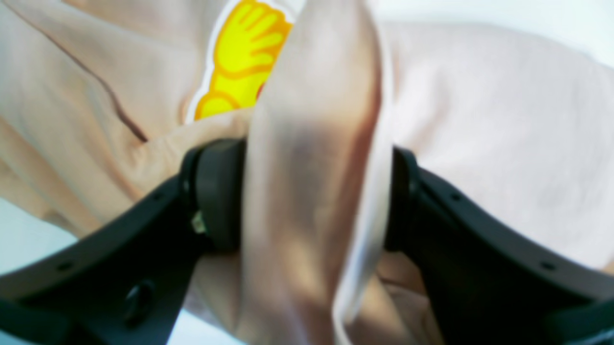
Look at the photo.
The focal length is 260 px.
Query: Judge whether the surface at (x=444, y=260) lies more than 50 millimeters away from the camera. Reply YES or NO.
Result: YES.
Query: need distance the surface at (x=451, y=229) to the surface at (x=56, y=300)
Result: About 8.4 centimeters.
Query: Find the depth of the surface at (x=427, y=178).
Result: About 8.1 centimeters.
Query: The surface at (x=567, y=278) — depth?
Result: About 4.8 centimeters.
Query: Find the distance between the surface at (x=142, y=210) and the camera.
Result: About 7.0 centimeters.
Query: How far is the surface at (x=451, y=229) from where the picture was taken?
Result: About 6.6 centimeters.
